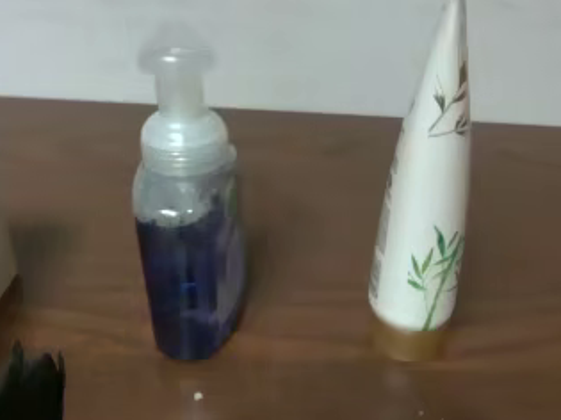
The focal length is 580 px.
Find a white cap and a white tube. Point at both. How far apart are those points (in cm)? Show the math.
White cap: pixel (186, 150), depth ≈ 27.1 cm
White tube: pixel (419, 246), depth ≈ 27.8 cm
Difference across the image ≈ 11.9 cm
Depth difference = 27.8 - 27.1 = 0.7 cm
Straight-line distance = √(difference across the image² + depth difference²) = √(11.9² + 0.7²) = 11.9 cm
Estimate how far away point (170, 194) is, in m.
0.270
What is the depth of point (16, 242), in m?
0.397
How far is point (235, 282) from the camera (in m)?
0.327
